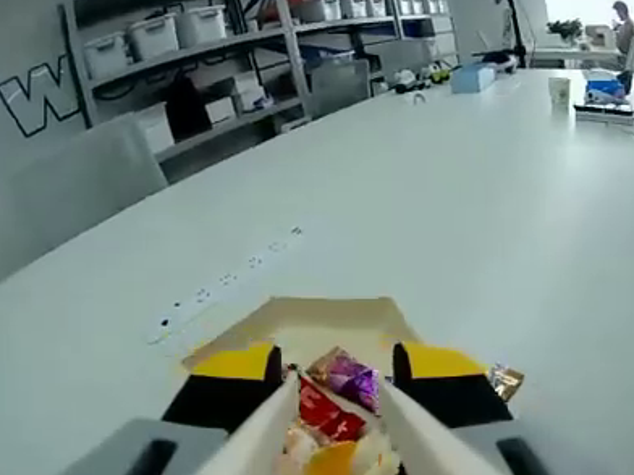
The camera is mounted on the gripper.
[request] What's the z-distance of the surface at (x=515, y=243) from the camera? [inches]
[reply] about 13.5 in
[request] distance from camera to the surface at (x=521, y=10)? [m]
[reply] about 3.652 m
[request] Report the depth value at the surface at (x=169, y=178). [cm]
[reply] about 233.5 cm
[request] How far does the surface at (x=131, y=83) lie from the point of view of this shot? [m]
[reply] about 2.019 m
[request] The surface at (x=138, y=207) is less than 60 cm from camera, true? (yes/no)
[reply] no
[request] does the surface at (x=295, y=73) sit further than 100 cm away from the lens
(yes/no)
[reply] yes
